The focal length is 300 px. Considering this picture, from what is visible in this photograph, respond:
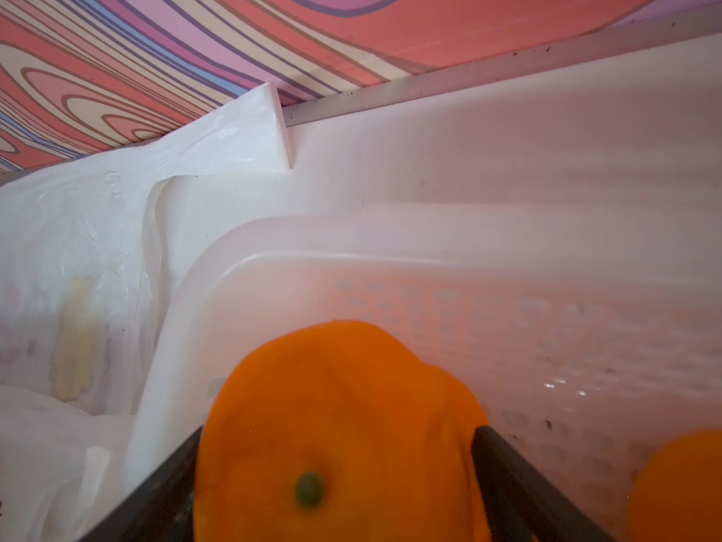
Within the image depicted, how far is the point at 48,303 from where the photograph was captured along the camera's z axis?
27.9 centimetres

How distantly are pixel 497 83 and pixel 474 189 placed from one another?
6.9cm

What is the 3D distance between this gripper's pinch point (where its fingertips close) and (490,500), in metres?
0.043

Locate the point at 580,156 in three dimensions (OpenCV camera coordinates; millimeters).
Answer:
(118, -58, 171)

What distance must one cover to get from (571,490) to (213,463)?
0.483 feet

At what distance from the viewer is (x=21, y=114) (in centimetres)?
31.0

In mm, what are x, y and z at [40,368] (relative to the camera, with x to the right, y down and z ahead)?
(-302, 86, 267)

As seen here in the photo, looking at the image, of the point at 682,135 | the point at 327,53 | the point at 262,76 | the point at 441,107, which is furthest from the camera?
the point at 262,76

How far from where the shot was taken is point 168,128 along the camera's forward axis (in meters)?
0.323

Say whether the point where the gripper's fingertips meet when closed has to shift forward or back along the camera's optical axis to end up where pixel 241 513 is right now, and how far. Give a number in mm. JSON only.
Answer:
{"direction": "back", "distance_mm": 30}

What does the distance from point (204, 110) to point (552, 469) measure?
0.372 m

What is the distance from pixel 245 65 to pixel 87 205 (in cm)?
18.0

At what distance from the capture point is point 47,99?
0.289 metres

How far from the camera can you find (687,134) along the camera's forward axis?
0.520 ft

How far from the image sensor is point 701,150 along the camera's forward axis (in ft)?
0.508

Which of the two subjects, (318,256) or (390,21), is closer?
(318,256)

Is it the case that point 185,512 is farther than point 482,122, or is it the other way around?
point 482,122

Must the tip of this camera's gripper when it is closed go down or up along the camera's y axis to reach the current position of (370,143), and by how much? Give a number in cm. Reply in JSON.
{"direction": "up", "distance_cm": 13.5}

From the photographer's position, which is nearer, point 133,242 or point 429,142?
point 429,142

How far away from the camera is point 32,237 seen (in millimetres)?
277

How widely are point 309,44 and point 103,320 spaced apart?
27.6 centimetres

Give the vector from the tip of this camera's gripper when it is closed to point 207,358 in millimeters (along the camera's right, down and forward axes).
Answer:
(-50, -21, 10)

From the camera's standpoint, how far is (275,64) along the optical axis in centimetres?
24.7

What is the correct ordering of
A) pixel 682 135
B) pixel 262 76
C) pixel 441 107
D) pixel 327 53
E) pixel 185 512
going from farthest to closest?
pixel 262 76 → pixel 327 53 → pixel 441 107 → pixel 682 135 → pixel 185 512

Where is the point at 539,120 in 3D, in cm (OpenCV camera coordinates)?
(10.3, -8.1, 18.2)

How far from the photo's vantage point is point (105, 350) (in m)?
0.245

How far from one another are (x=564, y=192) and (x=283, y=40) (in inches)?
8.58
